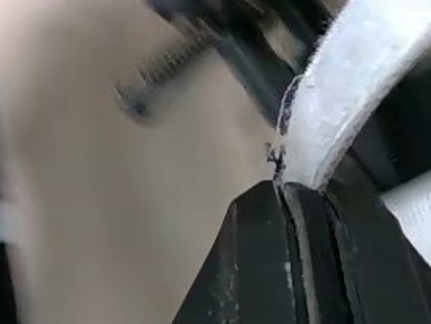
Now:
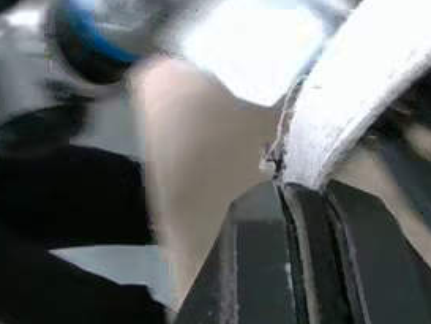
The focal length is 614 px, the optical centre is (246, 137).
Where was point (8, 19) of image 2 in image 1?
out of view
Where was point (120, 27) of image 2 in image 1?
out of view
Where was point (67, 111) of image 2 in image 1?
out of view
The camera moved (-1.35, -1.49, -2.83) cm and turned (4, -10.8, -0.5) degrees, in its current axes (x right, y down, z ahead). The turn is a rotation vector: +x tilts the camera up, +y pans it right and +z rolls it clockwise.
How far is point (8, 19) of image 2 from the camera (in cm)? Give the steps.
In image 1: out of view, so can't triangulate
Depth by eye ≈ 32.6 cm
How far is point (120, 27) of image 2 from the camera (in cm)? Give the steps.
In image 1: out of view, so can't triangulate
Depth by eye ≈ 27.2 cm
